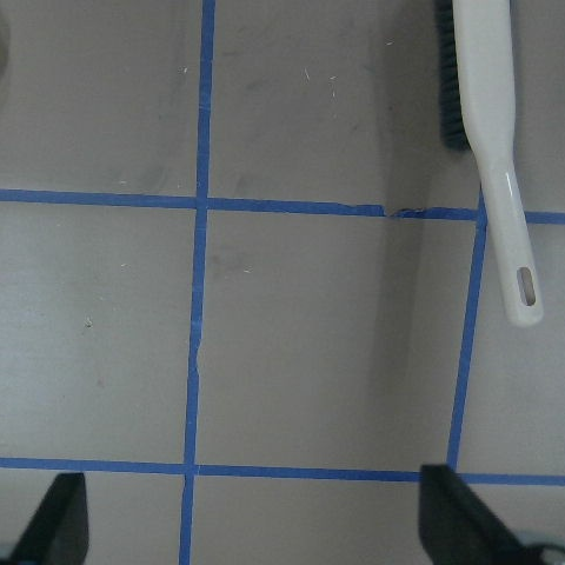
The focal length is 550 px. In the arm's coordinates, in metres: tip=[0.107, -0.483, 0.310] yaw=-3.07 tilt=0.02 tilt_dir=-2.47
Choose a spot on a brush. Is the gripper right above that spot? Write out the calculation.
Brush: pixel (477, 67)
Spot straight below the gripper: (219, 318)
Gap right in the image ≈ 0.186 m
Gap up in the image ≈ 0.185 m
Image right, in the arm's axes = (cos(yaw), sin(yaw)) = (cos(-3.07), sin(-3.07)) = (-0.997, -0.072)
Image up, in the arm's axes = (-sin(yaw), cos(yaw)) = (0.072, -0.997)
Move = gap right · image right + gap up · image up = 0.186 · (-0.997, -0.072) + 0.185 · (0.072, -0.997) = (-0.172, -0.198) m
Target = tip + move = (0.107, -0.483) + (-0.172, -0.198) = (-0.065, -0.681) m
Length of the move = √((-0.172)² + (-0.198)²) = 0.262 m
Lined up (within 0.02 m)? 0.262 ≥ 0.02, so no
